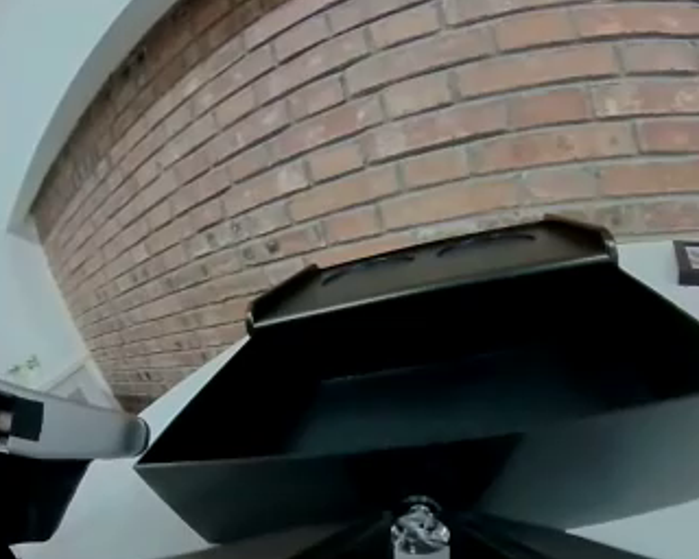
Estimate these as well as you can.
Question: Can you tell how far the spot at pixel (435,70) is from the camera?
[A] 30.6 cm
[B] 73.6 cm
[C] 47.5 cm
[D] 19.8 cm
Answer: [C]

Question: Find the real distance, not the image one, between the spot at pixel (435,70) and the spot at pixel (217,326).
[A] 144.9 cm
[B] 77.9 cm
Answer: [B]

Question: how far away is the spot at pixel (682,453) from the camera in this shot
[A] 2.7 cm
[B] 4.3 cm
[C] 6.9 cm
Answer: [C]

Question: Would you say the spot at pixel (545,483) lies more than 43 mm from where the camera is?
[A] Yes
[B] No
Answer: [A]

